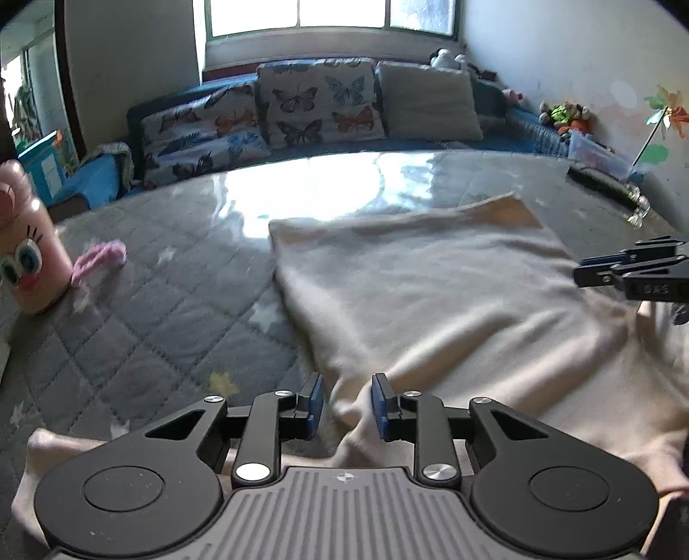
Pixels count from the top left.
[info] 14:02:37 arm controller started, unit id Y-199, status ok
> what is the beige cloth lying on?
the grey quilted table cover
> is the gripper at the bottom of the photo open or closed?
it's open, with a gap between its two fingers.
> In this photo, does the grey quilted table at (142, 336) lie less than 30 centimetres from the point the shot was taken from? Answer yes or no.
yes
> What's the length of the vector from the grey quilted table at (142, 336) to the cream garment at (431, 293)? Roughly is fine. Spell it out.
twenty-two centimetres
> Give me the range from the camera to the cream garment at (431, 293). Roughly is fine. Spell it out.
twenty-three centimetres
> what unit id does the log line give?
Y-199
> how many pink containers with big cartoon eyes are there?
there's one.
